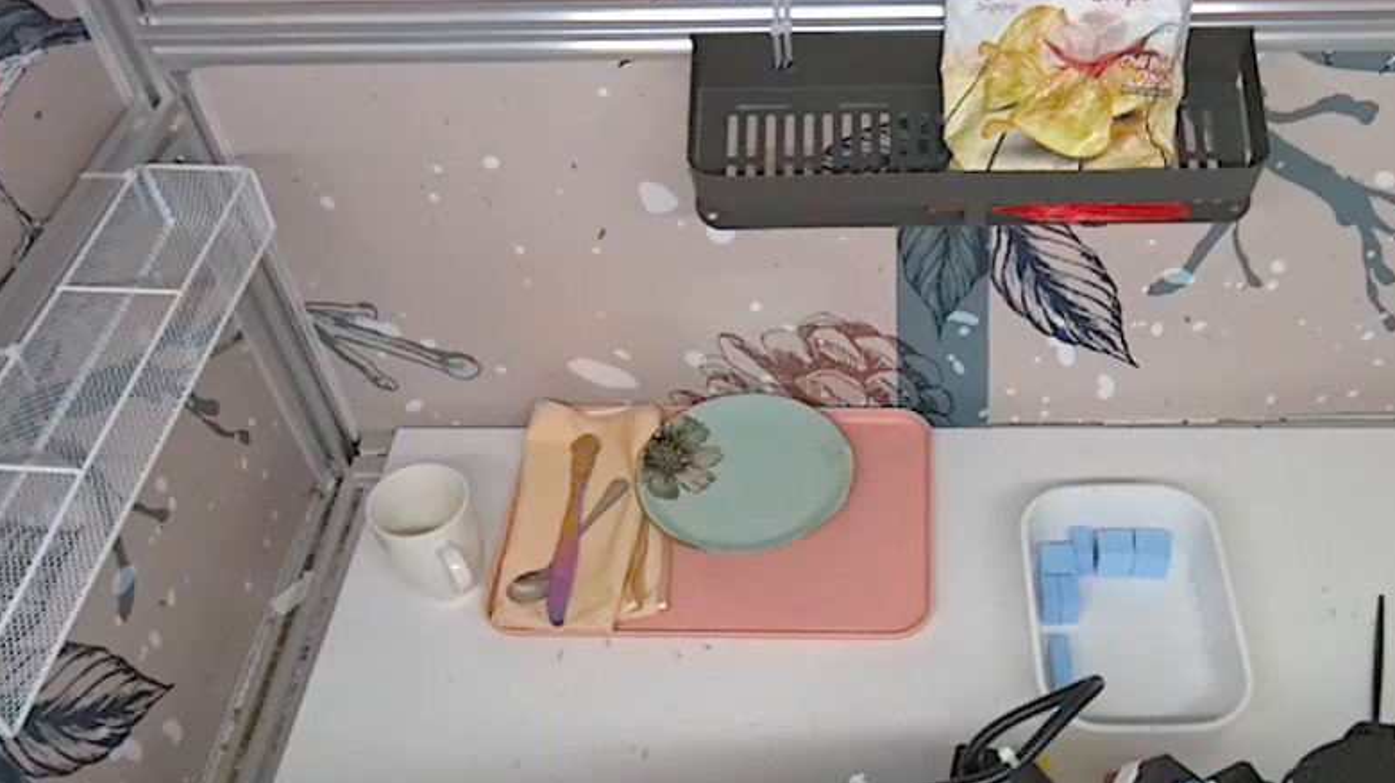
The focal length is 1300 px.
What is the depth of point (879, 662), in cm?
105.9
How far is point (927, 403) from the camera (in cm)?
124.2
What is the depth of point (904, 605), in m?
1.090
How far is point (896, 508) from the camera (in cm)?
116.1
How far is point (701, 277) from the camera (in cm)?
114.1
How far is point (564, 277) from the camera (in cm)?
114.1
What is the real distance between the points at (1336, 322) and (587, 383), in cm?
69.9
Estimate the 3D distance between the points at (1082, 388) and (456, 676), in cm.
62.0
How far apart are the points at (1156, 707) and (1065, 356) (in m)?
0.362
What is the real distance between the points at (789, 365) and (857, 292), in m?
0.104
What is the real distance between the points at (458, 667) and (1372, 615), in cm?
76.5
